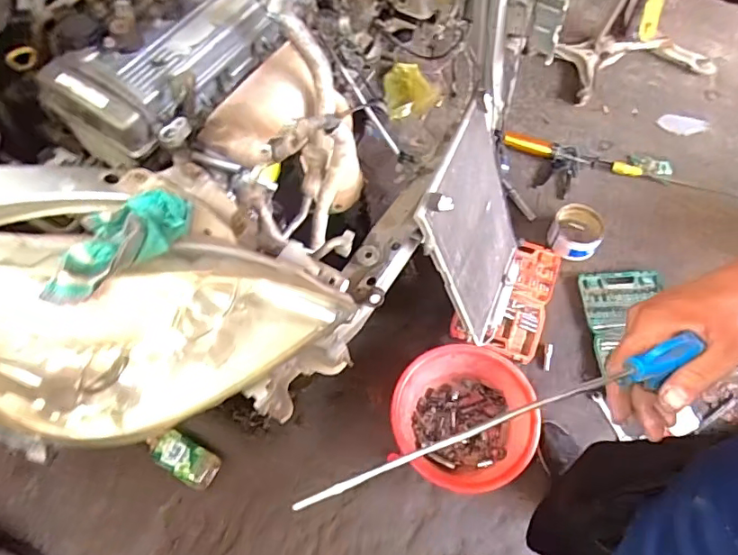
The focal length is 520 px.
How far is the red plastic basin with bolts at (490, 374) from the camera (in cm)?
140.8
